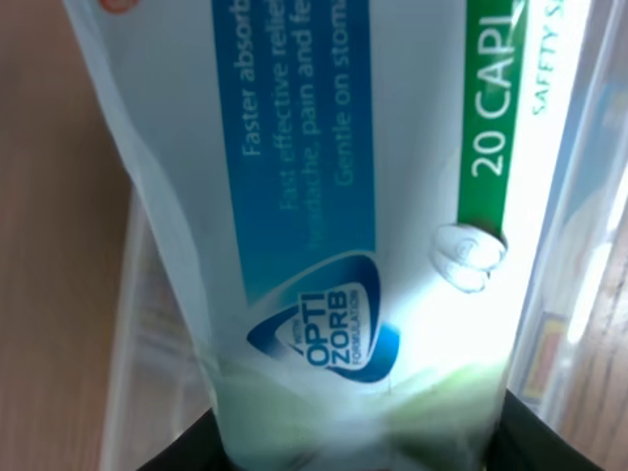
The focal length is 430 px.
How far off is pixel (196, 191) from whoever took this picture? About 0.067 meters.
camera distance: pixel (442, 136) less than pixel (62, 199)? Yes.
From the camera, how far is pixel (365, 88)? About 0.060 meters.
